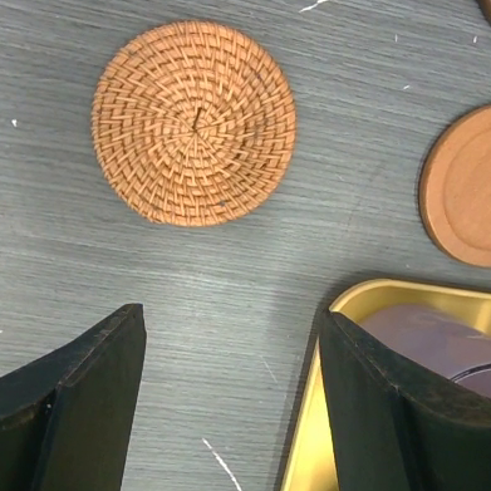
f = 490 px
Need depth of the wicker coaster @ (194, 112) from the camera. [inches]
Around 9.3 inches.
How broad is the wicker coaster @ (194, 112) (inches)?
Around 3.8 inches.
